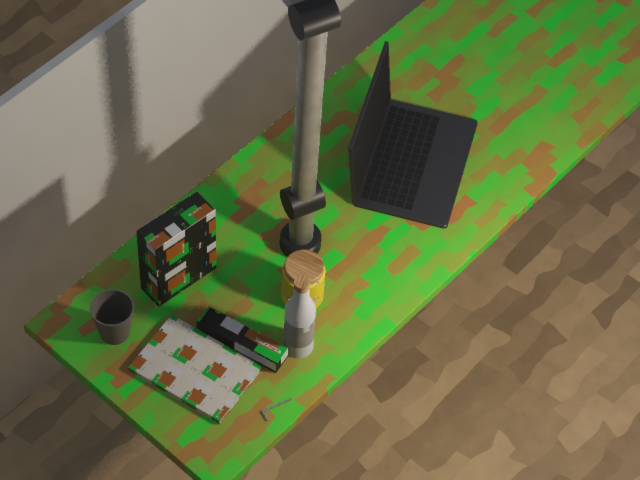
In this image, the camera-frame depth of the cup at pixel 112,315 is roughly 3.42m.
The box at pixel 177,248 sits 3.35m from the camera.
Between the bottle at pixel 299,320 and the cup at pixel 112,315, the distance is 0.40m.
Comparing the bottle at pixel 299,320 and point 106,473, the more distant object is point 106,473.
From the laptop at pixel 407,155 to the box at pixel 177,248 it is 0.61m.
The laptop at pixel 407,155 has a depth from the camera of 3.69m.
